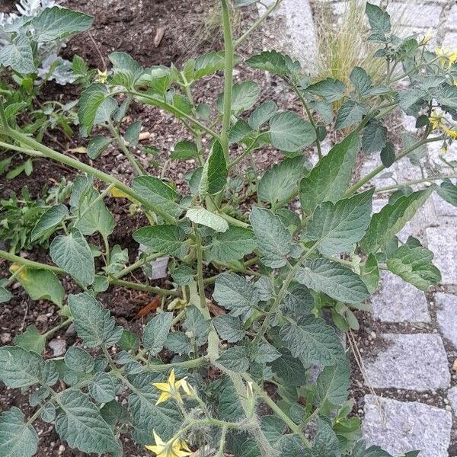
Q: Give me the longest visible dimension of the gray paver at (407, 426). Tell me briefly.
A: Probably 9.6 cm.
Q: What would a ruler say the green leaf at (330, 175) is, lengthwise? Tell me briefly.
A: Around 8.1 cm, longest side.
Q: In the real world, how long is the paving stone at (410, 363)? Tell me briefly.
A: About 9.6 cm, I think.
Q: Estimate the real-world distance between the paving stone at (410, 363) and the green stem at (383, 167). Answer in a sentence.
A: They're about 26.1 cm apart.
